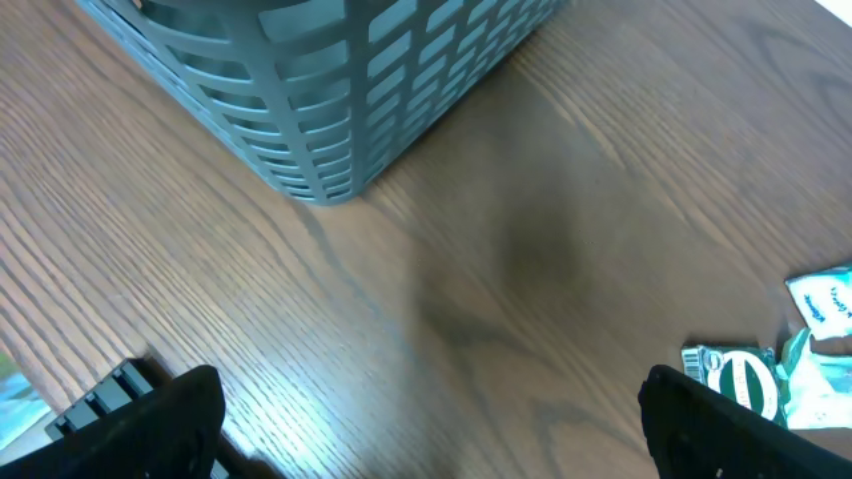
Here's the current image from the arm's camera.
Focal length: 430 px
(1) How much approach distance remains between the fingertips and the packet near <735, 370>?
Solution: 18.1 centimeters
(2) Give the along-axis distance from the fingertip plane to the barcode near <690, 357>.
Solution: 19.4 centimeters
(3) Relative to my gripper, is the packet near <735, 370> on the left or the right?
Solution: Right
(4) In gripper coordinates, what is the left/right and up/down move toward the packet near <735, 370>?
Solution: 23.5 centimeters to the right / 16.2 centimeters down
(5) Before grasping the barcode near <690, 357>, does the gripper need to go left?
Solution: No
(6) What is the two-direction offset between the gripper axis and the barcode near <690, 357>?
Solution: 20.6 centimeters to the right / 16.0 centimeters down
